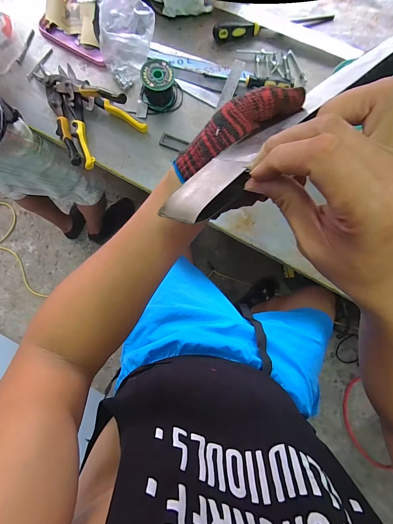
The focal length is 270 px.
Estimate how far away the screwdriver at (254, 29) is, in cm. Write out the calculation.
Opposite edges: (212, 35), (333, 19)
Real span across the line of sight ≈ 28.5 cm
Apparent span = √((333 - 212)² + (35 - 19)²) = 122 px
Distance = focal length · real span / apparent span = 270 · 28.5 / 122 = 63.1 cm
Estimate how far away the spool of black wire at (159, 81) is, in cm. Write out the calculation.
Opposite edges: (156, 59), (156, 110)
Real span across the line of sight ≈ 11.0 cm
Apparent span = 110 - 59 = 51 px
Distance = focal length · real span / apparent span = 270 · 11.0 / 51 = 58.2 cm
